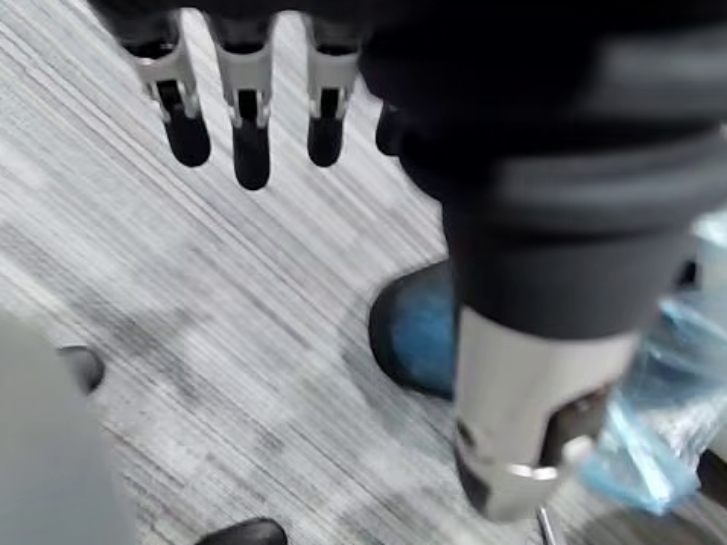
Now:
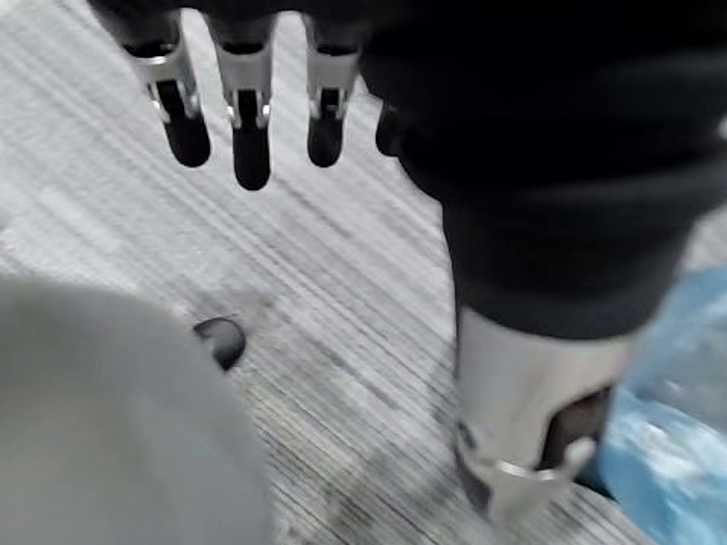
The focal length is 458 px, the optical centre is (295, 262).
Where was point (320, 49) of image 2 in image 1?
on the gripper
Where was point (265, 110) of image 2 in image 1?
on the gripper
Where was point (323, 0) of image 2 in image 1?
on the gripper
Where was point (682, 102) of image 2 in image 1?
on the gripper
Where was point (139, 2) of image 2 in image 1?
on the gripper
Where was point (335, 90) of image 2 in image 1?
on the gripper
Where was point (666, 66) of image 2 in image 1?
on the gripper
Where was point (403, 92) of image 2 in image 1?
on the gripper
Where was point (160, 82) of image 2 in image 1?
on the gripper
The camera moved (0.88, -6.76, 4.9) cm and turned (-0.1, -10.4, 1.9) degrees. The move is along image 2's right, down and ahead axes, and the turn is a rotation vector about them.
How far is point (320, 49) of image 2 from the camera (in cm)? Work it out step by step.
Same point in image 1: it moves with the camera, so can't triangulate
Depth ≈ 12.6 cm
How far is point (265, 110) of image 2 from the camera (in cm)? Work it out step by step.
Same point in image 1: it moves with the camera, so can't triangulate
Depth ≈ 15.3 cm
